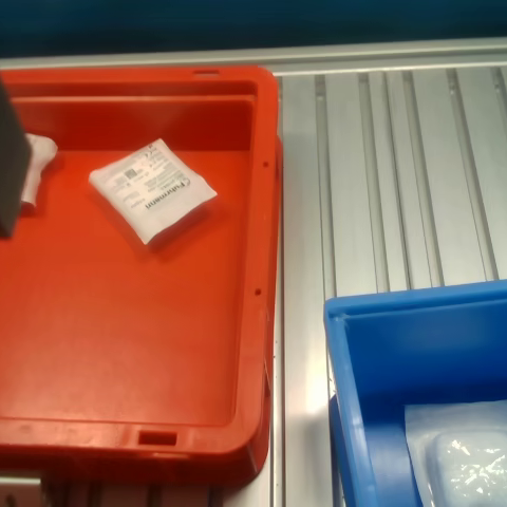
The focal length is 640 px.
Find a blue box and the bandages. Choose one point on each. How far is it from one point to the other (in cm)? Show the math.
Blue box: at (448, 318), depth ≈ 35.1 cm
Bandages: at (153, 189), depth ≈ 51.3 cm
Difference in the image plane ≈ 20.5 cm
Depth difference = 51.3 - 35.1 = 16.2 cm
Distance = √(difference in the image plane² + depth difference²) = √(20.5² + 16.2²) = 26.1 cm
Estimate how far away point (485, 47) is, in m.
0.609
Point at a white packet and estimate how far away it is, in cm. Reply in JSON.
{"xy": [469, 465], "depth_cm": 37.9}
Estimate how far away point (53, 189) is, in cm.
55.2
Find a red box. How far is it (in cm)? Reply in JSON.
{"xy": [132, 437], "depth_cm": 35.8}
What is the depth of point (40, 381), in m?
0.461
